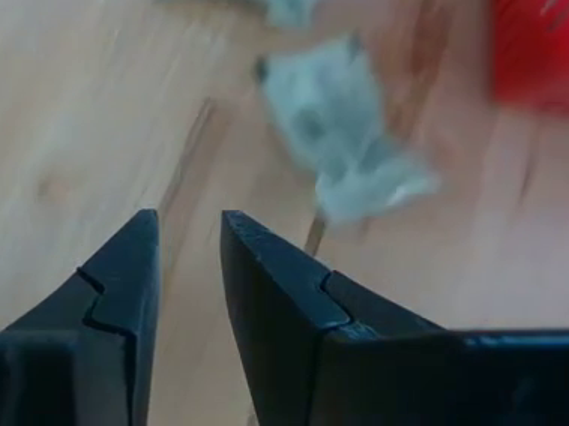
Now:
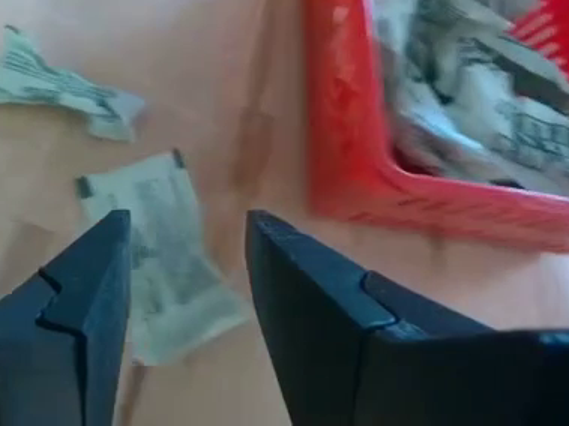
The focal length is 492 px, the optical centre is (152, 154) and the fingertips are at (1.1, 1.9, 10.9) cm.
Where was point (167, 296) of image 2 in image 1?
[350, 162]
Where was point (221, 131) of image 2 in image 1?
[398, 18]
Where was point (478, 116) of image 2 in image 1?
out of view
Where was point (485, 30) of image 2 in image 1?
out of view
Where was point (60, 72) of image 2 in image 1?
out of view
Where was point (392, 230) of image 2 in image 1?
out of view
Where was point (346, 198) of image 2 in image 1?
[534, 86]
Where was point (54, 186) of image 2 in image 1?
[235, 69]
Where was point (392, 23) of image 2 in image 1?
out of view
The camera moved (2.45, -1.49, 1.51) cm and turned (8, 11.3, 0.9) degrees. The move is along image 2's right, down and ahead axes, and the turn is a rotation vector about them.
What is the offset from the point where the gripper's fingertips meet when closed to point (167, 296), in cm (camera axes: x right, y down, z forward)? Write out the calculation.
Same point in image 1: (350, 162)
Lens distortion: small
With the camera's turn undone = (350, 162) rotated by (-8, -11.3, -0.9) degrees = (246, 227)
Parallax in x = 246 − 167 = 79 px
Pixels from centre = 246 − 152 = 94 px
Depth = (focal length × move right − pixels from centre × move ahead) ÷ parallax = (492 × 2.45 − 94 × 1.51) ÷ 79 = (1205.4 − 141.94) ÷ 79 = 1063.46 ÷ 79 = 13.5 cm
Right of the camera = (x − centre x) × depth ÷ focal length = (167 − 152) × 13.5 ÷ 492 = 0.4 cm
Down from the camera = (y − centre y) × depth ÷ focal length = (296 − 154) × 13.5 ÷ 492 = 3.9 cm
Offset = (right, down, depth) − fingertips = (0.4, 3.9, 13.5) − (1.1, 1.9, 10.9) = (-0.7, 2.0, 2.6) cm
Between the fingers? no
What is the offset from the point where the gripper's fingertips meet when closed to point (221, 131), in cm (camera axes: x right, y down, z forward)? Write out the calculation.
Same point in image 1: (398, 18)
Lens distortion: small
With the camera's turn undone = (398, 18) rotated by (-8, -11.3, -0.9) degrees = (280, 94)
Parallax in x = 280 − 221 = 59 px
Pixels from centre = 280 − 152 = 128 px
Depth = (focal length × move right − pixels from centre × move ahead) ÷ parallax = (492 × 2.45 − 128 × 1.51) ÷ 59 = (1205.4 − 193.28) ÷ 59 = 1012.12 ÷ 59 = 17.2 cm
Right of the camera = (x − centre x) × depth ÷ focal length = (221 − 152) × 17.2 ÷ 492 = 2.4 cm
Down from the camera = (y − centre y) × depth ÷ focal length = (131 − 154) × 17.2 ÷ 492 = -0.8 cm
Offset = (right, down, depth) − fingertips = (2.4, -0.8, 17.2) − (1.1, 1.9, 10.9) = (1.3, -2.7, 6.3) cm
Between the fingers? no
